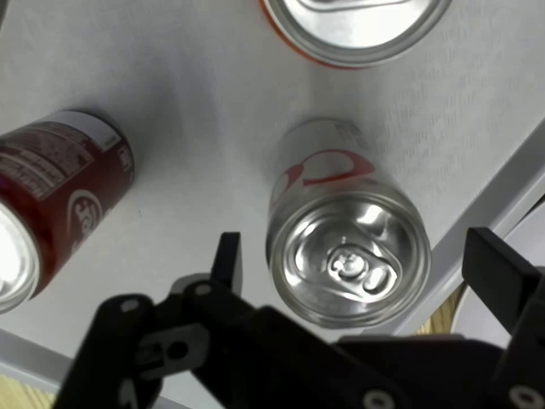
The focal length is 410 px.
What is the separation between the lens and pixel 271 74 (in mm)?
214

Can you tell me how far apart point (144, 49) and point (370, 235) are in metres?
0.151

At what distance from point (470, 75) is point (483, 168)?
0.053 m

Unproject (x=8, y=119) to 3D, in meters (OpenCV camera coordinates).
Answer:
(-0.143, -0.046, 0.225)

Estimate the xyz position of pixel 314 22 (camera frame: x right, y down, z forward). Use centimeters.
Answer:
(1.1, -4.9, 11.1)

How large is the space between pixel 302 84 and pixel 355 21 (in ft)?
0.349

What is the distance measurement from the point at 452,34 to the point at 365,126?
61mm

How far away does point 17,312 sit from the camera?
278 millimetres

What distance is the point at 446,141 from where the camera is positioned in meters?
0.227

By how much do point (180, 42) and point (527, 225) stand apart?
0.217 metres

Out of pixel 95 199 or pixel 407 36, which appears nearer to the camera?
pixel 407 36

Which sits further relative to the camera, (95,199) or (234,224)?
(234,224)

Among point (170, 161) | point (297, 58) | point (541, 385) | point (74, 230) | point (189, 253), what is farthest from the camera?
point (189, 253)

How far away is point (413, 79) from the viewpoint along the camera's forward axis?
0.215 metres

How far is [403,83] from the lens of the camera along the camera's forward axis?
0.707 ft

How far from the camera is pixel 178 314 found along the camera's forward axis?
110mm

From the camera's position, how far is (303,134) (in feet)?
0.674

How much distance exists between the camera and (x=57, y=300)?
0.274 meters

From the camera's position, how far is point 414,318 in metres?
0.258

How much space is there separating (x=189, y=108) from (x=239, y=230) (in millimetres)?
77

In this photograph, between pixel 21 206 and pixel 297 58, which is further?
pixel 297 58

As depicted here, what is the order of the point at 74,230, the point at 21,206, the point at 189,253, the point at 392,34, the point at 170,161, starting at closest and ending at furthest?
the point at 392,34
the point at 21,206
the point at 74,230
the point at 170,161
the point at 189,253

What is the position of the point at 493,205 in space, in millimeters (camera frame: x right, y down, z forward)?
(125, 0, 234)
